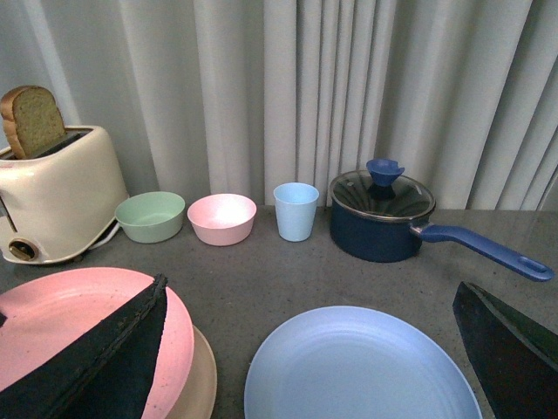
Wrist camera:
Prompt: I'd like to know the distance between the point at <221, 341> and the point at <30, 128>. Answer in inches. Spell it out.
Response: Seventeen inches

Prompt: What is the distance between the camera and the point at <30, 128>? Answer in inches. Spell it out.
Response: Twenty-one inches

Prompt: How far does the camera sit from the point at <177, 243>? Answer in inches. Spell it out.
Response: Twenty-four inches

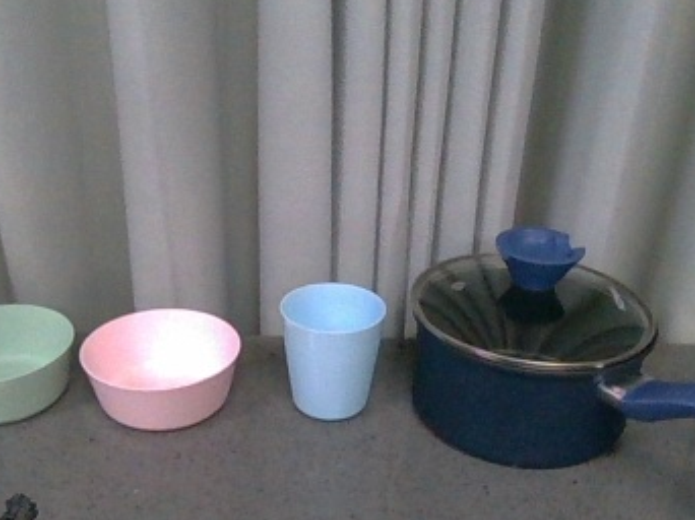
Prompt: I'd like to know the distance between the point at <289, 51> and the point at <675, 102>. Answer in inches. Spell it out.
Response: Twelve inches

Prompt: What is the distance between the camera and the point at <675, 102>? Answer in inches. Spell it out.
Response: Twenty-six inches

Prompt: How far does the camera sit from the point at <409, 403>? Answer in inches. Spell it out.
Response: Twenty-five inches

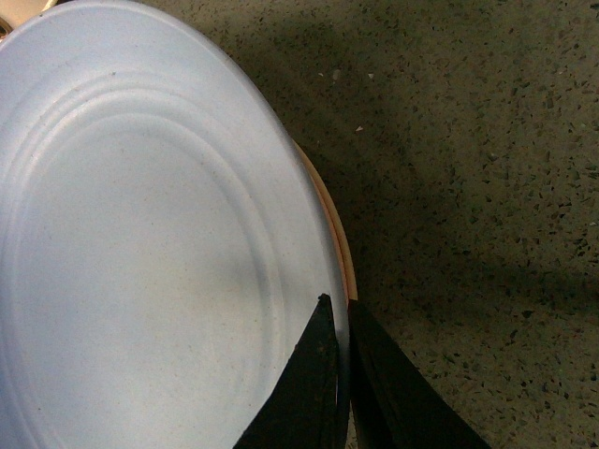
Prompt: I'd like to know the distance between the point at <40, 94> and the point at <209, 24>. Answer in inches. Spell it out.
Response: Four inches

Prompt: What is the distance between the camera and the point at <40, 94>? Answer in inches. Spell it out.
Response: Six inches

Prompt: How far does the camera sit from the point at <209, 24>? Answer in inches. Spell it out.
Response: Nine inches

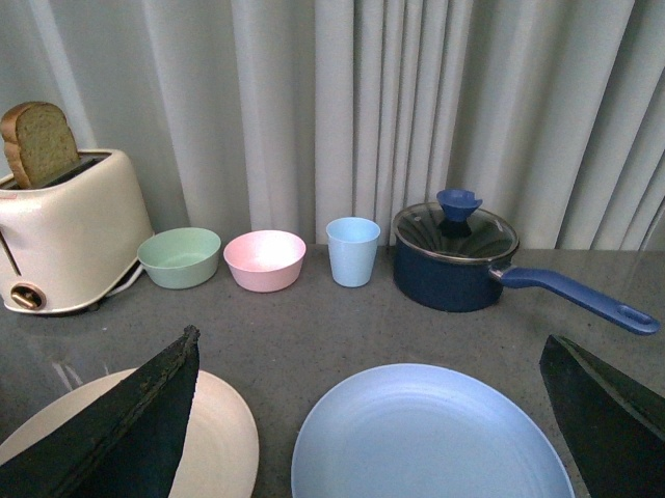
Prompt: I'd like to know the distance between the point at <55, 183> and the point at <307, 18>. Answer in inches. Spell it out.
Response: Fifteen inches

Prompt: What is the distance between the camera and the point at <308, 437>? Answer in inches. Spell it out.
Response: Fourteen inches

Prompt: How far does the camera sit from the point at <495, 109>? Answer in inches. Spell it out.
Response: Twenty-four inches

